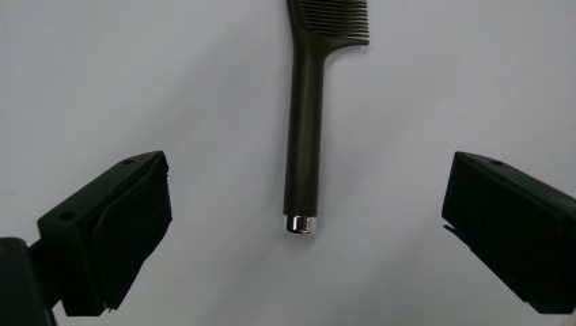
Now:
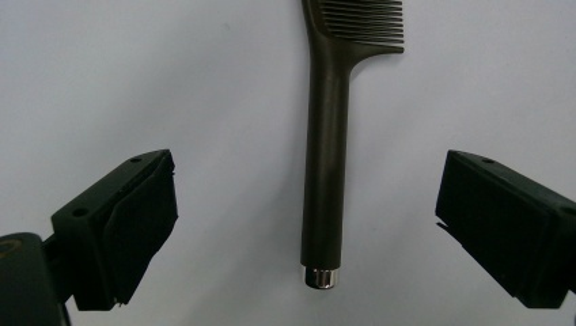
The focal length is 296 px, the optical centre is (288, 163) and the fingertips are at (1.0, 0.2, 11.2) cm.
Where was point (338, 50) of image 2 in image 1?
[314, 42]
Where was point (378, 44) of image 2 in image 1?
[347, 37]
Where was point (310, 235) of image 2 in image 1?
[291, 188]
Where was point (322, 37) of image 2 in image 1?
[302, 32]
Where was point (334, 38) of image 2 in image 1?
[312, 33]
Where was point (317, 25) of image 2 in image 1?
[298, 22]
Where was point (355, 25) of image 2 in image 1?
[328, 22]
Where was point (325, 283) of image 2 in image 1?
[305, 228]
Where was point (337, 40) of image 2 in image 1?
[314, 34]
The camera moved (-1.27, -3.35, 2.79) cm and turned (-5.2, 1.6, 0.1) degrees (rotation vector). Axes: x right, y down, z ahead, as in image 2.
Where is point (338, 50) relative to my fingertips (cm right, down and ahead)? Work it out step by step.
Same point in image 1: (314, 42)
Lens distortion: small
With the camera's turn undone = (314, 42) rotated by (5.2, -1.6, -0.1) degrees = (306, 10)
Parallax in y = 10 - 50 = -40 px
Pixels from centre = 10 - 163 = -153 px
Depth = (focal length · move down - pixels from centre · move ahead) / parallax = (296 · (-3.35) - (-153) · 2.79) / (-40) = (-991.6 - (-426.87)) / (-40) = -564.73 / (-40) = 14.1 cm
Right of the camera = (x - centre x) · depth / focal length = (338 - 288) · 14.1 / 296 = 2.4 cm
Down from the camera = (y - centre y) · depth / focal length = (50 - 163) · 14.1 / 296 = -5.4 cm
Offset = (right, down, depth) - fingertips = (2.4, -5.4, 14.1) - (1.0, 0.2, 11.2) = (1.4, -5.6, 2.9) cm
Would closing now pinch that exact spot? no
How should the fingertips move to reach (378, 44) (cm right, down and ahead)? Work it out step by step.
Same point in image 1: (347, 37)
Lens distortion: small
With the camera's turn undone = (347, 37) rotated by (5.2, -1.6, -0.1) degrees = (341, 5)
Parallax in y = 5 - 44 = -39 px
Pixels from centre = 5 - 163 = -158 px
Depth = (focal length · move down - pixels from centre · move ahead) / parallax = (296 · (-3.35) - (-158) · 2.79) / (-39) = (-991.6 - (-440.82)) / (-39) = -550.78 / (-39) = 14.1 cm
Right of the camera = (x - centre x) · depth / focal length = (378 - 288) · 14.1 / 296 = 4.3 cm
Down from the camera = (y - centre y) · depth / focal length = (44 - 163) · 14.1 / 296 = -5.7 cm
Offset = (right, down, depth) - fingertips = (4.3, -5.7, 14.1) - (1.0, 0.2, 11.2) = (3.3, -5.9, 2.9) cm
Would closing now pinch that exact spot? no
